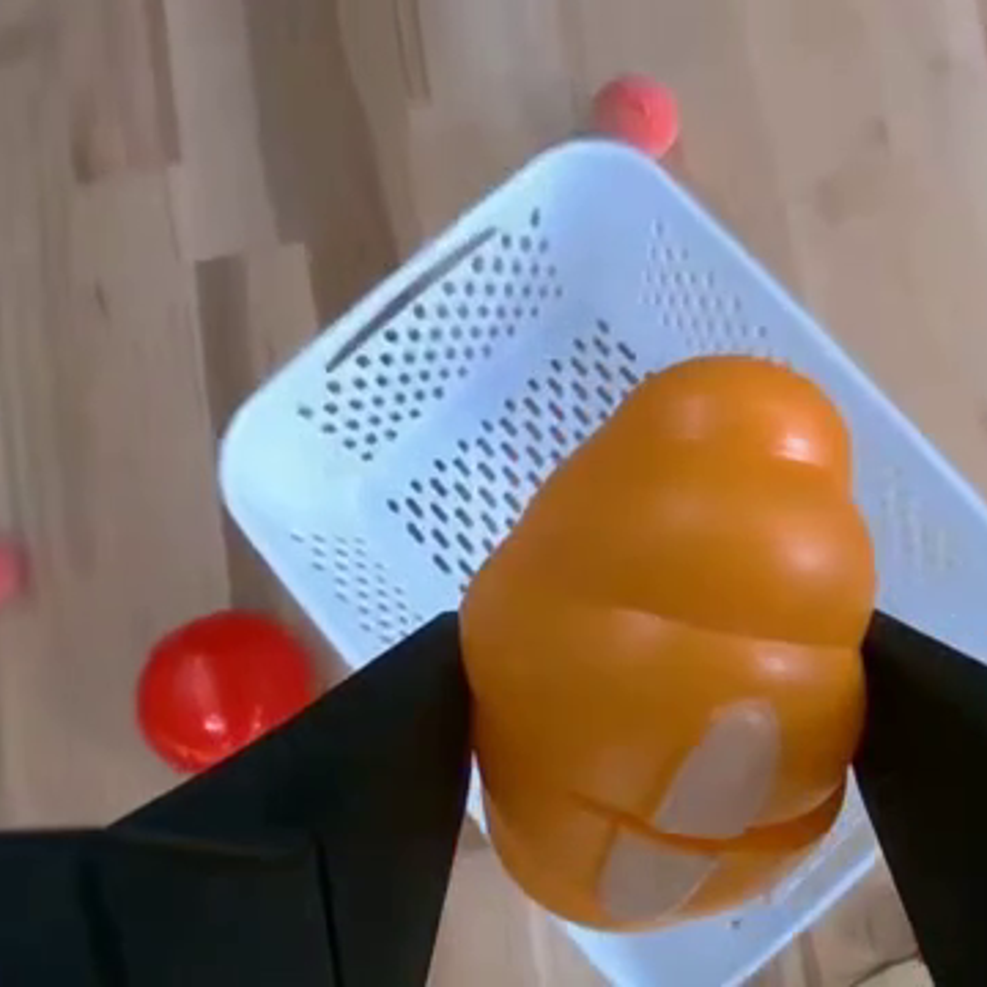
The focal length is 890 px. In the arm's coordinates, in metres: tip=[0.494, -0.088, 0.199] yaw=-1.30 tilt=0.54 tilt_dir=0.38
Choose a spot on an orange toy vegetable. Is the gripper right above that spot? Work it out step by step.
Orange toy vegetable: at (673, 648)
Going straight down, the gripper lands at: (671, 645)
Gap right in the image ≈ 0.000 m
Gap up in the image ≈ -0.001 m
Image right, in the arm's axes = (cos(yaw), sin(yaw)) = (cos(-1.30), sin(-1.30)) = (0.267, -0.964)
Image up, in the arm's axes = (-sin(yaw), cos(yaw)) = (0.964, 0.267)
Move = gap right × image right + gap up × image up = 0.000 × (0.267, -0.964) + (-0.001) × (0.964, 0.267) = (-0.001, 0.000) m
Goal = tip + move = (0.494, -0.088) + (-0.001, 0.000) = (0.493, -0.088) m
Length of the move = √((-0.001)² + 0.000²) = 0.001 m
Lined up (within 0.02 m)? 0.001 < 0.02, so yes
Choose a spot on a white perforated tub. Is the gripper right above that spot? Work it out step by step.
White perforated tub: at (511, 440)
Going straight down, the gripper lands at: (671, 645)
Gap right in the image ≈ -0.050 m
Gap up in the image ≈ 0.074 m
Image right, in the arm's axes = (cos(yaw), sin(yaw)) = (cos(-1.30), sin(-1.30)) = (0.267, -0.964)
Image up, in the arm's axes = (-sin(yaw), cos(yaw)) = (0.964, 0.267)
Move = gap right × image right + gap up × image up = -0.050 × (0.267, -0.964) + 0.074 × (0.964, 0.267) = (0.058, 0.068) m
Goal = tip + move = (0.494, -0.088) + (0.058, 0.068) = (0.552, -0.020) m
Length of the move = √(0.058² + 0.068²) = 0.089 m
Lined up (within 0.02 m)? 0.089 ≥ 0.02, so no
